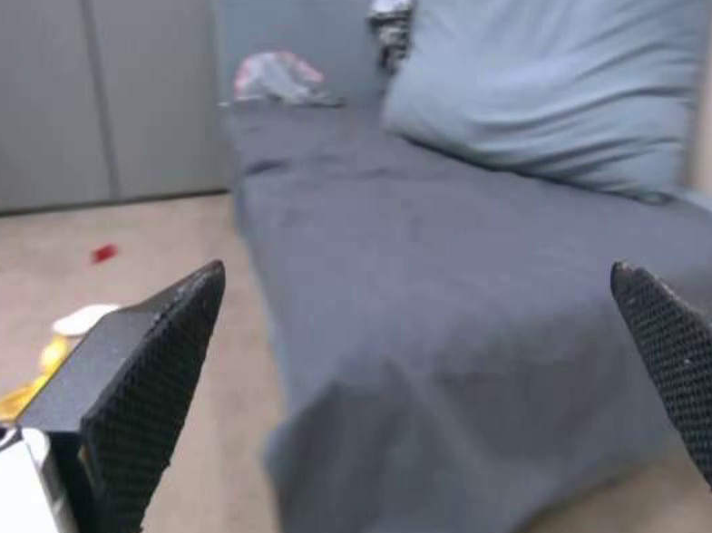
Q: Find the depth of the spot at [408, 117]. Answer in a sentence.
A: The depth of the spot at [408, 117] is 111.1 cm.
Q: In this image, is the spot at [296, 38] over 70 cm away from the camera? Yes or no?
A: Yes
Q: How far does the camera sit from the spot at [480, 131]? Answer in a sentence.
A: The depth at the spot at [480, 131] is 93.9 cm.
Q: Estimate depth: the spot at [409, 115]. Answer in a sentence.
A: The depth of the spot at [409, 115] is 111.1 cm.
